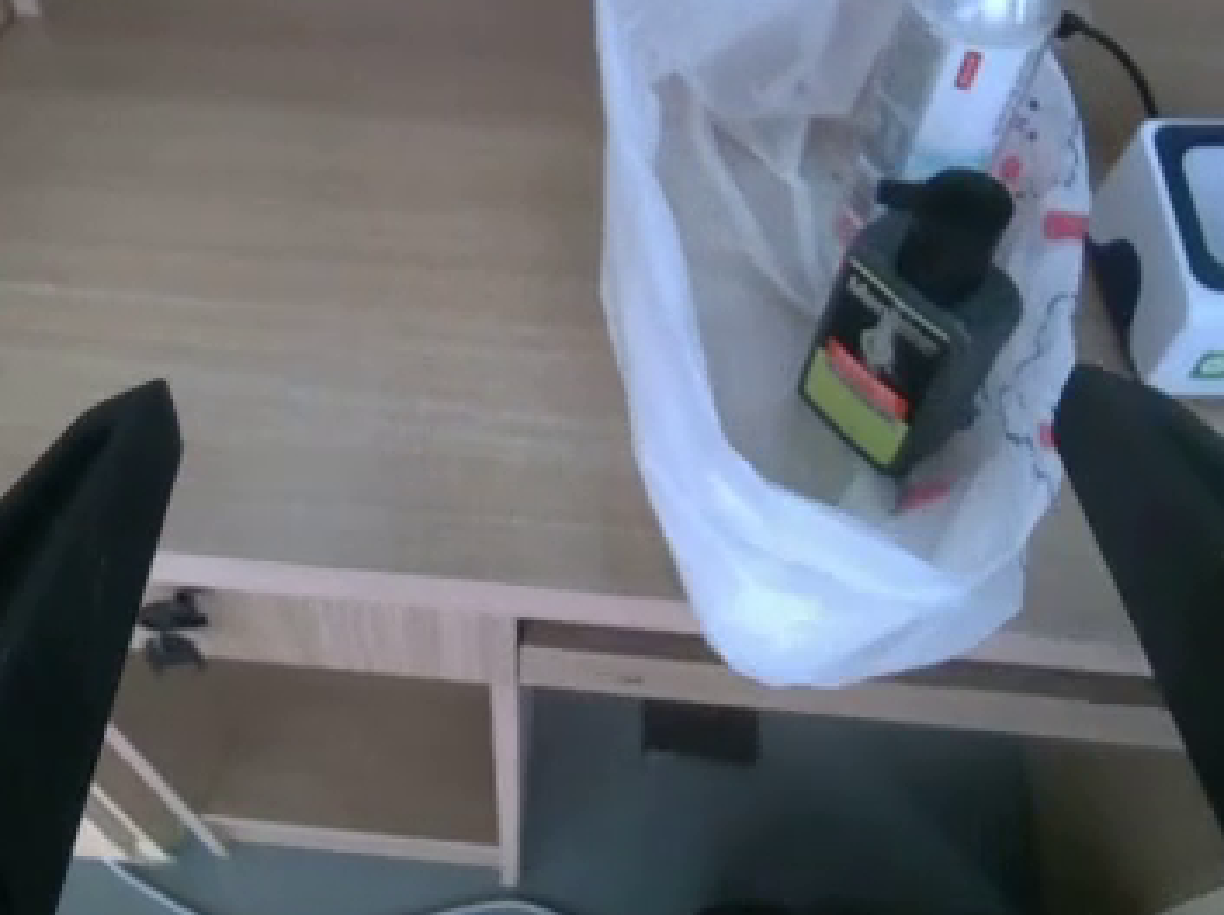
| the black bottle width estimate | 61 mm |
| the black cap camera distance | 385 mm |
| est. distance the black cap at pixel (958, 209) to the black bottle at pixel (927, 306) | 38 mm |
